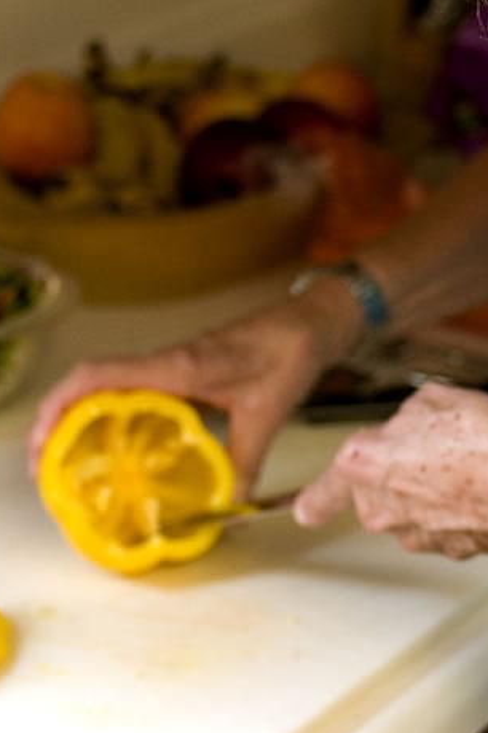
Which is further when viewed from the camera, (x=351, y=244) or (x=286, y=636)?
(x=351, y=244)

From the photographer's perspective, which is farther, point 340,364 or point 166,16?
point 166,16

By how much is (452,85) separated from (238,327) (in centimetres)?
58

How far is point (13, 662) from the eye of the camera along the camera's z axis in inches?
40.7

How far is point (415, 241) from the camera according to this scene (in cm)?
129

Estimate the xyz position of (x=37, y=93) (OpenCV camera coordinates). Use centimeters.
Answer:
(-17, -23, 149)

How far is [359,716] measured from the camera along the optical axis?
992 mm

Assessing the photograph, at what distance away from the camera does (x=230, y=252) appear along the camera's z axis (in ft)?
4.89

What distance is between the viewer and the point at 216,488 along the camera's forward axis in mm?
1154

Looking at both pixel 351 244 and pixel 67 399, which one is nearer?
pixel 67 399

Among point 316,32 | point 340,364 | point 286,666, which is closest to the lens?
point 286,666

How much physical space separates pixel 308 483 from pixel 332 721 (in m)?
0.28

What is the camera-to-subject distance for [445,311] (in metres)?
1.31

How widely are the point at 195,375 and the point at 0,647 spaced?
0.23 m

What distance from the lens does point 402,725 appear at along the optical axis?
0.99m

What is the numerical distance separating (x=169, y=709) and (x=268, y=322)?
1.08ft

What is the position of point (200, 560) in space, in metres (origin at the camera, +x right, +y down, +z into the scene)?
(-0.03, 0.12, 1.14)

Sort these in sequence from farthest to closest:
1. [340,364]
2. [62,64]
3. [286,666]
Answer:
[62,64] → [340,364] → [286,666]

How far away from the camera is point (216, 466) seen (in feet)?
3.77

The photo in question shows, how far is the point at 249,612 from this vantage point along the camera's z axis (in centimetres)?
108

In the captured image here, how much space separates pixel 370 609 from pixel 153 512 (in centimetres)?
15

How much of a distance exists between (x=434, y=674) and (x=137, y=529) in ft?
0.70

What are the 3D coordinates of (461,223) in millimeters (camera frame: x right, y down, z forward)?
(159, -104, 1286)
